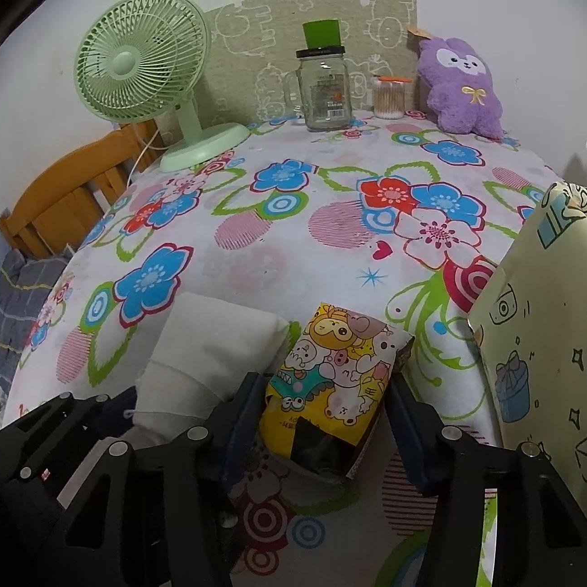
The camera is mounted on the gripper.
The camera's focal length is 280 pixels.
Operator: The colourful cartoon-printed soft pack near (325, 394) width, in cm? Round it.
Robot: 4cm.
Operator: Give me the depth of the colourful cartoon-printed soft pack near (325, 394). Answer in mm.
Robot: 109mm.
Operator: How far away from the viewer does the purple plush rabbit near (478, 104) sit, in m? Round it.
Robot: 0.29m.
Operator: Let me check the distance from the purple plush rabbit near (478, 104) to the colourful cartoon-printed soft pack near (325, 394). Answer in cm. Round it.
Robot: 46cm.
